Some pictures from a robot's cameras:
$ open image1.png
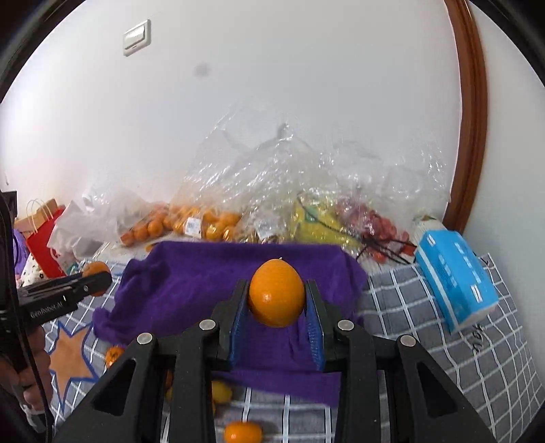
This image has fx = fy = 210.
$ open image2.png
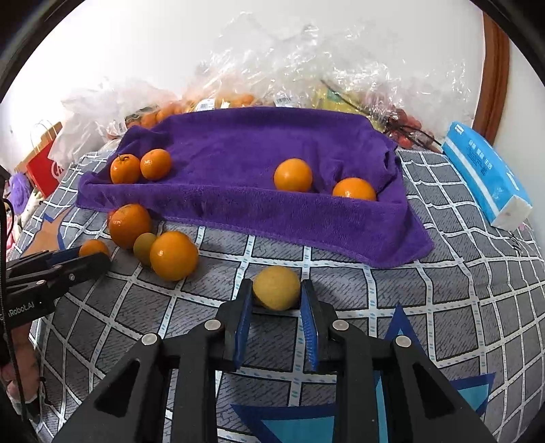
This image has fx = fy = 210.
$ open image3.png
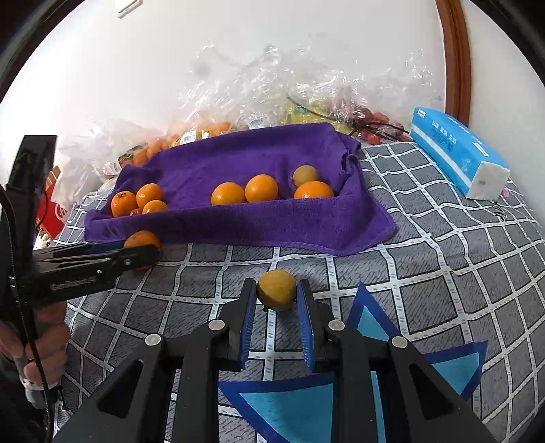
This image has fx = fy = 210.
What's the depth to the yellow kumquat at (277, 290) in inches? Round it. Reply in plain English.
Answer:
The camera depth at the yellow kumquat at (277, 290) is 4 in.
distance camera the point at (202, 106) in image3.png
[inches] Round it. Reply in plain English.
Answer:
The camera is separated from the point at (202, 106) in image3.png by 15 in.
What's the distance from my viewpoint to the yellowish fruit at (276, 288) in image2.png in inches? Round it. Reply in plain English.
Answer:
The distance from the camera to the yellowish fruit at (276, 288) in image2.png is 4 in.
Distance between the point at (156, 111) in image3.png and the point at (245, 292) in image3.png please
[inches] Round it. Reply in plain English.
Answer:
Going straight from the point at (156, 111) in image3.png to the point at (245, 292) in image3.png covers 22 in.
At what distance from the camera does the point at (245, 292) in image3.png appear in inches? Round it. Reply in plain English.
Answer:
From the lens, the point at (245, 292) in image3.png is about 4 in away.
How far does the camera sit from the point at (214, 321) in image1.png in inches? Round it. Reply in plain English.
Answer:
The image puts the point at (214, 321) in image1.png at a depth of 3 in.
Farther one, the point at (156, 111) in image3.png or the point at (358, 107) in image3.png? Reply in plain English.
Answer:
Comparing the point at (358, 107) in image3.png and the point at (156, 111) in image3.png, the more distant object is the point at (156, 111) in image3.png.
